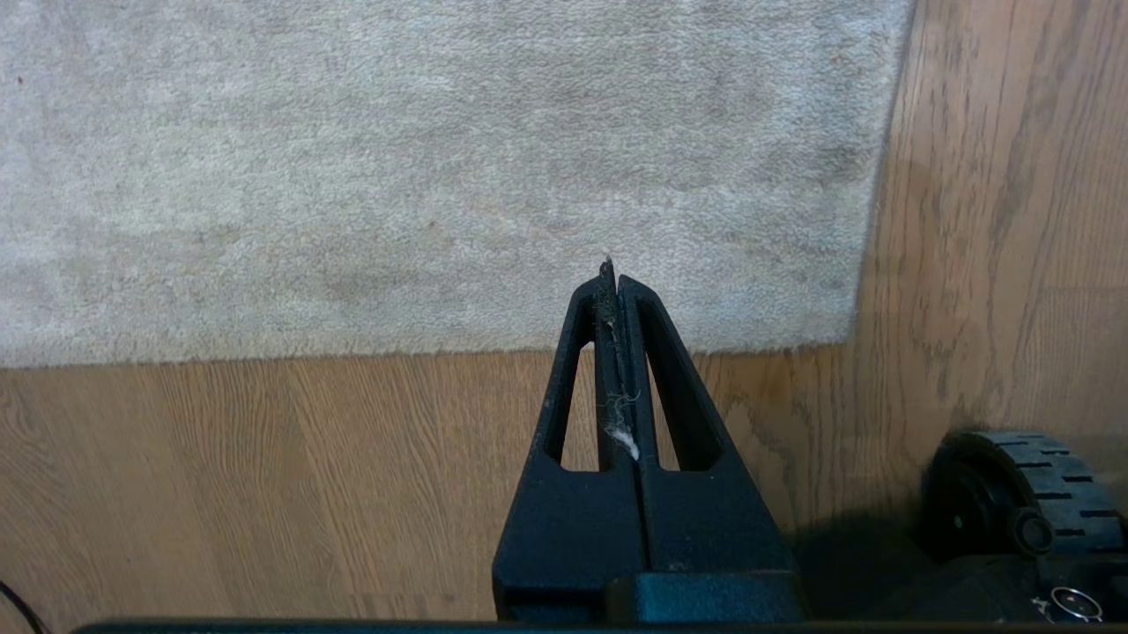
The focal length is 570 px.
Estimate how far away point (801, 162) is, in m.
0.419
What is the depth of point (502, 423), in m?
0.527
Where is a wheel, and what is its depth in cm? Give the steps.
Pixel: (1008, 478)
Edge pixels: (924, 497), (1103, 489)
Size in the image = √((1103 - 924)² + (497 - 489)²) = 179 px
Real size ≈ 13.9 cm
Depth = focal length · real size / size in the image = 570 · 13.9 / 179 = 44.3 cm
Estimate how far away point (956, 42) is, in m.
0.398
